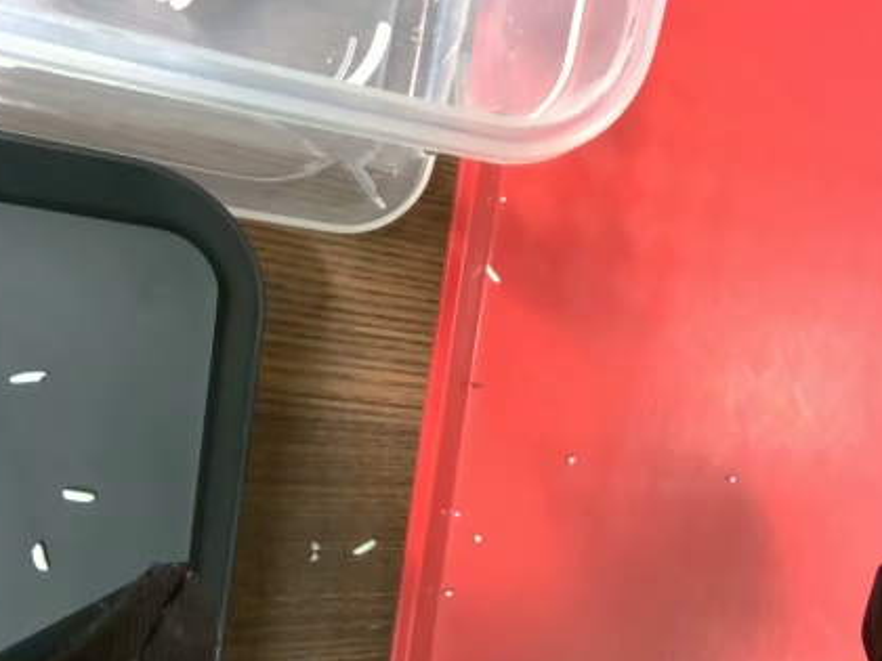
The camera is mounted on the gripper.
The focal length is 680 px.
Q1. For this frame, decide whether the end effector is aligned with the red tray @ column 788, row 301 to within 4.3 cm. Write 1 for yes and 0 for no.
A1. 0

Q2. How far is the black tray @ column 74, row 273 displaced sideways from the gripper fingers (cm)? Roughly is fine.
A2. Left by 11 cm

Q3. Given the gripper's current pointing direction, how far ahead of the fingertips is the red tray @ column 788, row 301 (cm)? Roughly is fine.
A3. 15 cm

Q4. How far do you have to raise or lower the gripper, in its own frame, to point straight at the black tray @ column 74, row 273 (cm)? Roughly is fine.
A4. Up by 2 cm

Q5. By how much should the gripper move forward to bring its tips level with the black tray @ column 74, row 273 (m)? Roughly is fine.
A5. 0.08 m

